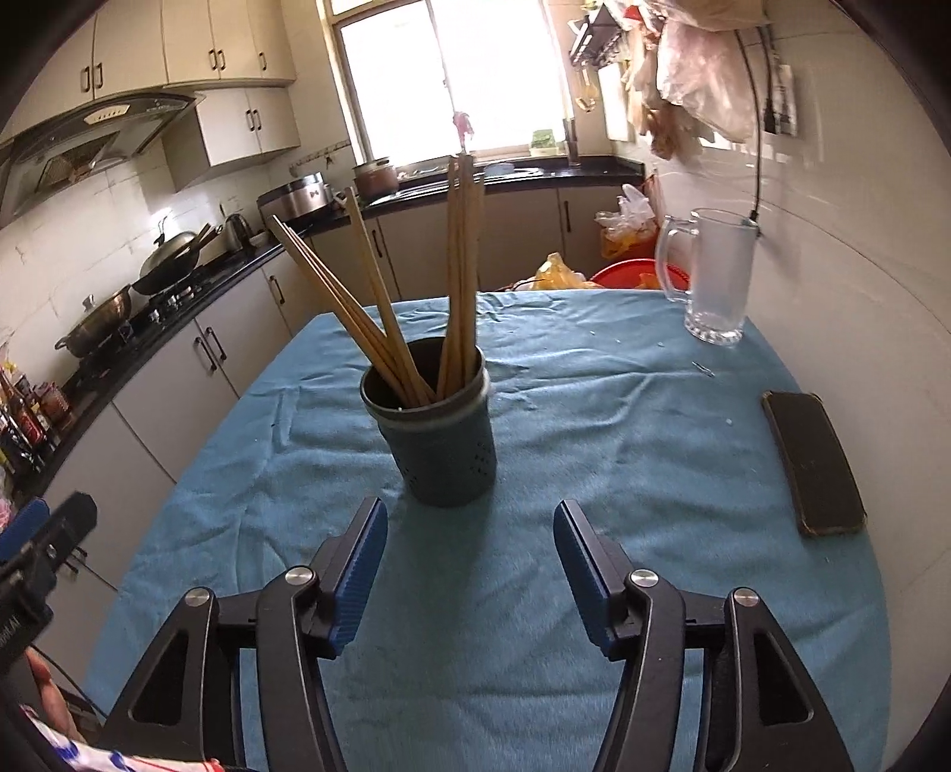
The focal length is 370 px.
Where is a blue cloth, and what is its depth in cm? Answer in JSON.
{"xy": [470, 665], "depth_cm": 17.7}
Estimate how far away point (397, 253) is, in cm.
144.6
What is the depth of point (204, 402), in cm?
93.9
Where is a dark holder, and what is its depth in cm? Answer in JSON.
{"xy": [440, 446], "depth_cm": 22.3}
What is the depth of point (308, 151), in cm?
156.9
